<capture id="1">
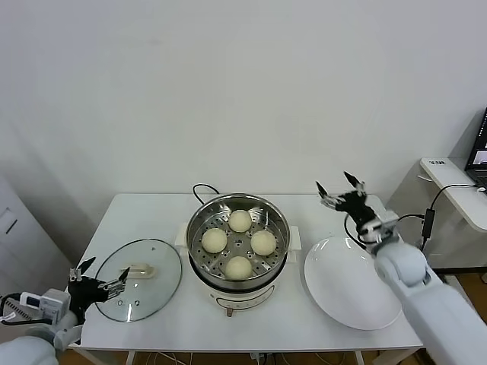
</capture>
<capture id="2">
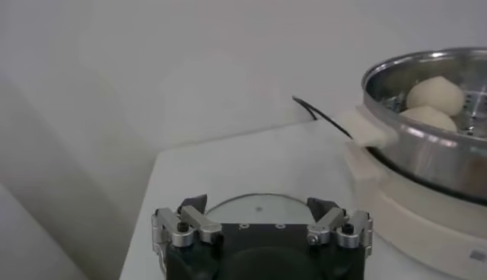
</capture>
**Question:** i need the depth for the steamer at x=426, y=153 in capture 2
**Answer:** 26.4 centimetres

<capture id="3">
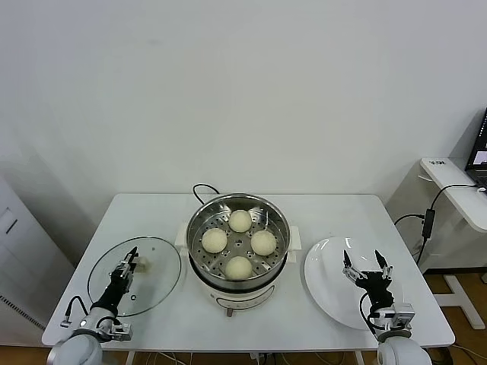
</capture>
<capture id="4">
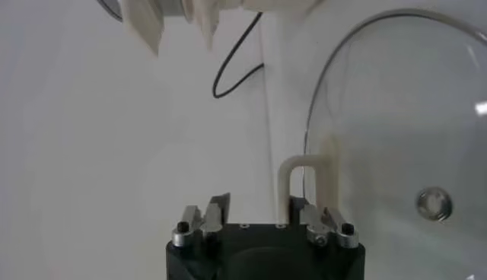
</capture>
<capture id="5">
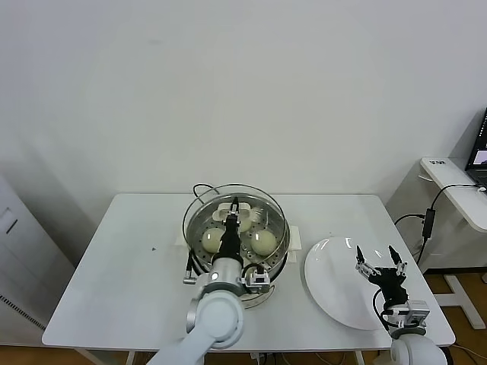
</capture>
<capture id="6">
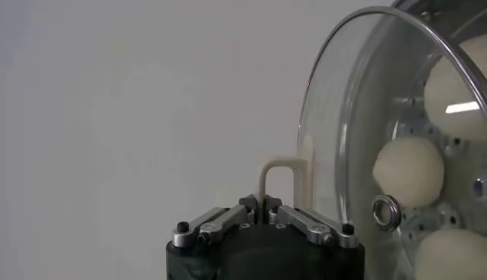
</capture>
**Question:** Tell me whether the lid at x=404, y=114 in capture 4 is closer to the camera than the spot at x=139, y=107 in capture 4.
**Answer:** Yes

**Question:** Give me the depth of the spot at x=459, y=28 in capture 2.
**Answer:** 61.9 centimetres

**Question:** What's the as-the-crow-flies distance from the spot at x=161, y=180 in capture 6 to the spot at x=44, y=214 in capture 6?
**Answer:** 26.0 centimetres

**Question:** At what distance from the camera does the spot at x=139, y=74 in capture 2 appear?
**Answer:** 57.0 centimetres

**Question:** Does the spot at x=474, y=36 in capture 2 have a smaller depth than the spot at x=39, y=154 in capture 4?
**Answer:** No

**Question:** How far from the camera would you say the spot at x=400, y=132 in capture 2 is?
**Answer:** 28.0 centimetres

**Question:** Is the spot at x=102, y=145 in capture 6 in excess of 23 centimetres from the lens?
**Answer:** Yes

